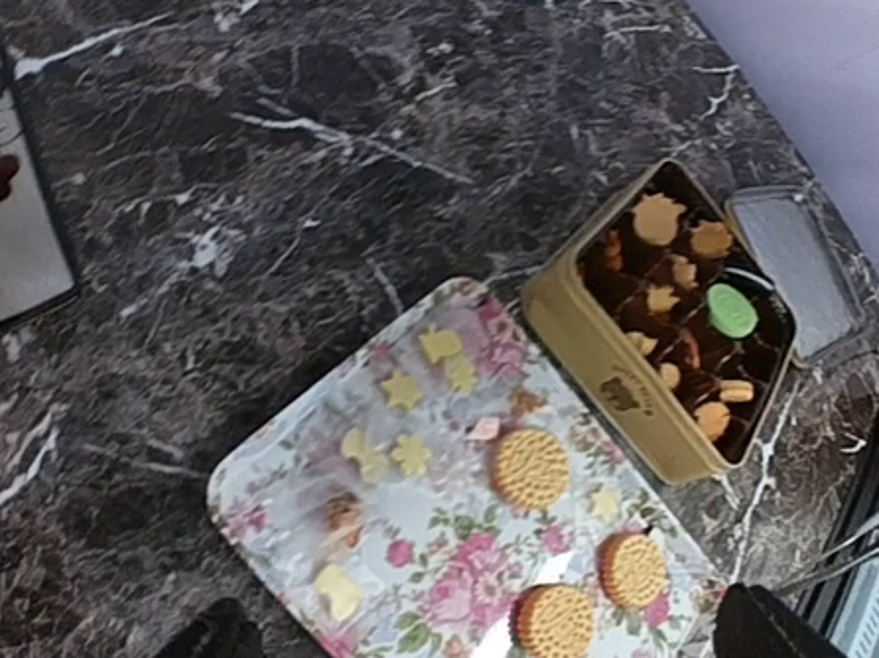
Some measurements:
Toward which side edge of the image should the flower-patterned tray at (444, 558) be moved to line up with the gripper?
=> right
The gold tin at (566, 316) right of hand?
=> yes
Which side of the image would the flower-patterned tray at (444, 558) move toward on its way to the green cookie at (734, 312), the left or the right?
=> right
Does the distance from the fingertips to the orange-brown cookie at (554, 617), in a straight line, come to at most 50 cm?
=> yes
